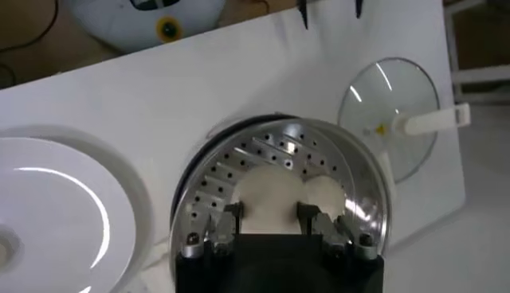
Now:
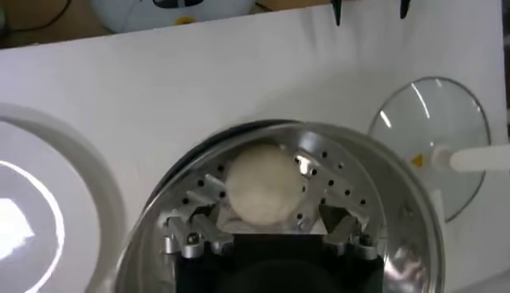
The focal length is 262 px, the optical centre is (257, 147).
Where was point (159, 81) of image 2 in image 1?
[165, 92]
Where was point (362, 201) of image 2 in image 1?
[334, 168]
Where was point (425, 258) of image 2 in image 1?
[378, 201]
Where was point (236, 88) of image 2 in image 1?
[227, 90]
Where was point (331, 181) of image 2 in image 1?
[309, 155]
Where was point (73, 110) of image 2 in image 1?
[100, 124]
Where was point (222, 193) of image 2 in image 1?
[230, 174]
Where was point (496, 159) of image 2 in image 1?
[439, 121]
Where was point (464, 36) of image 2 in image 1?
[410, 20]
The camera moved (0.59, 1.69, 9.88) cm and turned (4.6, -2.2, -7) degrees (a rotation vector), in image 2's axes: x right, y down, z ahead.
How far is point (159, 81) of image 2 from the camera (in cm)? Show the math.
Same point in image 1: (165, 92)
Lens distortion: small
With the camera's turn undone = (165, 92) rotated by (-4.6, 2.2, 7) degrees = (183, 104)
Disparity in x = 183 - 159 = 24 px
Pixels from centre = 183 - 257 = -74 px
Depth = (focal length * move right - pixels from centre * move ahead) / disparity = (262 * 0.59 - (-74) * 9.88) / 24 = (154.58 - (-731.12)) / 24 = 885.7 / 24 = 36.9 cm
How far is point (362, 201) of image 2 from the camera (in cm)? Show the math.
Same point in image 1: (334, 168)
Lens distortion: small
With the camera's turn undone = (334, 168) rotated by (-4.6, 2.2, 7) degrees = (341, 200)
Disparity in x = 341 - 362 = -21 px
Pixels from centre = 341 - 257 = 84 px
Depth = (focal length * move right - pixels from centre * move ahead) / disparity = (262 * 0.59 - 84 * 9.88) / (-21) = (154.58 - 829.92) / (-21) = -675.34 / (-21) = 32.2 cm
